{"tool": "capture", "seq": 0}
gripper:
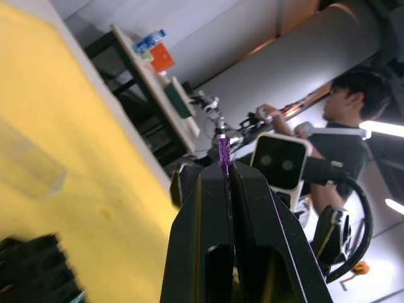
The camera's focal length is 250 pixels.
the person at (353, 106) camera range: 97.3 cm
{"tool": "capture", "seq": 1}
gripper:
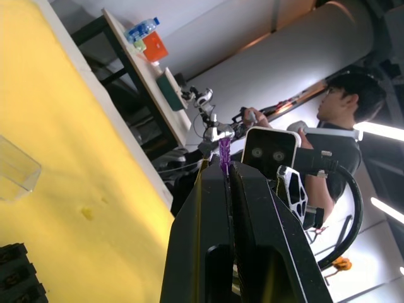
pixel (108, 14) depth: 112.9 cm
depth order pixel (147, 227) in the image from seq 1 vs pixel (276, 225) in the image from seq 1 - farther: Pixel (147, 227) in the image from seq 1
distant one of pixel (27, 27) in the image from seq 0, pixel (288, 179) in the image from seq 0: Pixel (27, 27) in the image from seq 0
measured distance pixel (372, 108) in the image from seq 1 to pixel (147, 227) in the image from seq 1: 97.0 cm
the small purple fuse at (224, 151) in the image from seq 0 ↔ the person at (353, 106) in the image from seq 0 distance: 107.1 cm
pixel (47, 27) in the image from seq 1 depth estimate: 45.3 cm
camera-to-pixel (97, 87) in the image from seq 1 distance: 56.4 cm
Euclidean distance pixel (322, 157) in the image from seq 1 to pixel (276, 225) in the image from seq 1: 16.9 cm
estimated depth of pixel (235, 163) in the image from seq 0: 9.3 cm
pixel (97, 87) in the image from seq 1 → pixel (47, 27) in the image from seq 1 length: 14.7 cm
